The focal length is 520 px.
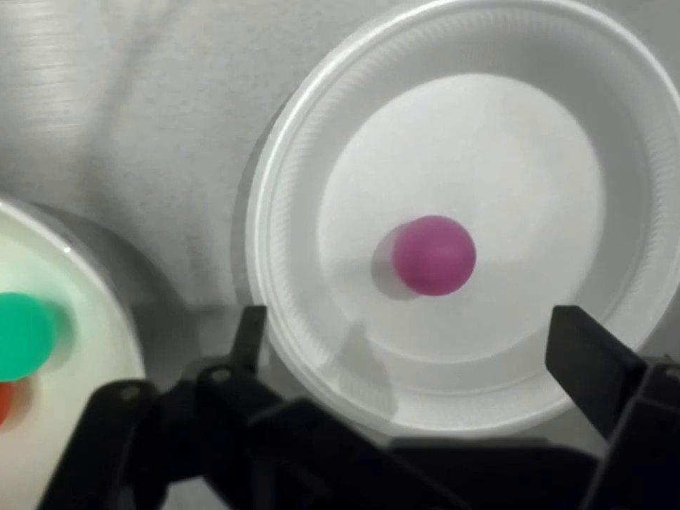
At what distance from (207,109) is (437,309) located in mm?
161

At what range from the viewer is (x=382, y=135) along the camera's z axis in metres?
0.262

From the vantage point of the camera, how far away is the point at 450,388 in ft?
0.963

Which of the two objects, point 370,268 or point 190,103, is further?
point 370,268

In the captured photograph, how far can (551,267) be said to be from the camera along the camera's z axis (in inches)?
11.68

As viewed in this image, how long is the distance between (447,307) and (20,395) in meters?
0.228

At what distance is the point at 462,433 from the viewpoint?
290 mm

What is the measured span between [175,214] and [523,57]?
0.189 meters

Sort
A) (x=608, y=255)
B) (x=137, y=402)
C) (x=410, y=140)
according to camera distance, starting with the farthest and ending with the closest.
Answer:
(x=608, y=255), (x=410, y=140), (x=137, y=402)

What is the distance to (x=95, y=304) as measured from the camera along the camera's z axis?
0.237m

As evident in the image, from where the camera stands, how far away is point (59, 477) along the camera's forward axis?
8.3 cm

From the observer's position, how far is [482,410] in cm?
29.1

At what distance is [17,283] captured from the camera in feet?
0.783

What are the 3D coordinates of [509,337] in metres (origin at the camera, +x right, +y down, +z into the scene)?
(0.096, 0.047, 0.303)

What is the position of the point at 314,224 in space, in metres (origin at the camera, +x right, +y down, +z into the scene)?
(-0.013, -0.016, 0.265)

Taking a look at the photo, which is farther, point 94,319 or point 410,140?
point 410,140

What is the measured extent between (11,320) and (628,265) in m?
0.313
